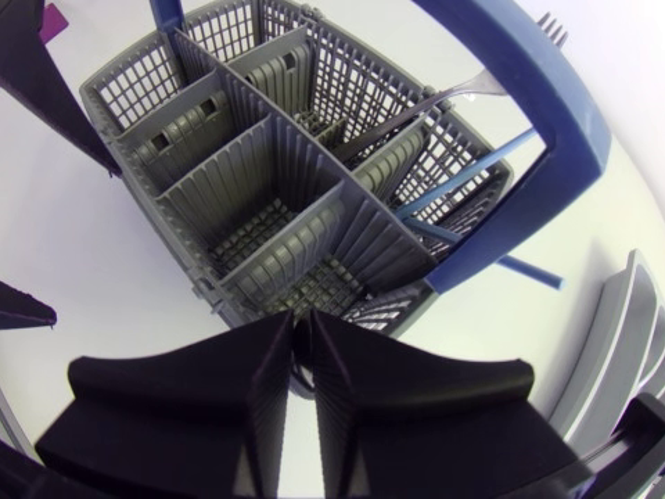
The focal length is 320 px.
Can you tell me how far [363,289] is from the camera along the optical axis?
0.725 ft

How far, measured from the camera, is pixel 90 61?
272 mm

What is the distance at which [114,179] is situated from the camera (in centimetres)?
23.6

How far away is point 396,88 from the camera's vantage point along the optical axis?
16.8 centimetres

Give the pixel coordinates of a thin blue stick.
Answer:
(464, 172)

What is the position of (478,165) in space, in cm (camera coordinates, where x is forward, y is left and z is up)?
(14.8, -7.7, 4.2)

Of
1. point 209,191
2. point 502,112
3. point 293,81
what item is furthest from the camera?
point 502,112

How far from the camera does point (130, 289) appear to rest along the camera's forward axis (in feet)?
0.71

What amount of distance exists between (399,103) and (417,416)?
0.18 m

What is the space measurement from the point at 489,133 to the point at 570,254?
162mm

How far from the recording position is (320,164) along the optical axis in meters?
0.15

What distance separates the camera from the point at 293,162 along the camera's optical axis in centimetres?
17.1

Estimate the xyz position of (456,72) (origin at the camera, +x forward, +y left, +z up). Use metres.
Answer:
(0.324, -0.158, 0.214)

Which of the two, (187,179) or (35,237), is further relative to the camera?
(35,237)

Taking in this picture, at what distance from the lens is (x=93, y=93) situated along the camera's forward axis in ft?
0.46

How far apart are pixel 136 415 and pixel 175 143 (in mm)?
162

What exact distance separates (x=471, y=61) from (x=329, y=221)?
1.158ft

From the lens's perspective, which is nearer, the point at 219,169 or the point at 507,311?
the point at 219,169
